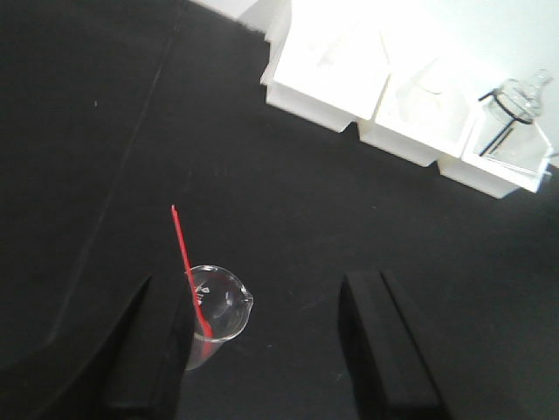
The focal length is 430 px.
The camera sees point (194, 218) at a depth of 44.2 cm.
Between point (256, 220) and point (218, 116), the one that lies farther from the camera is point (218, 116).
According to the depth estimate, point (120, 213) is 41.0 cm from the camera.
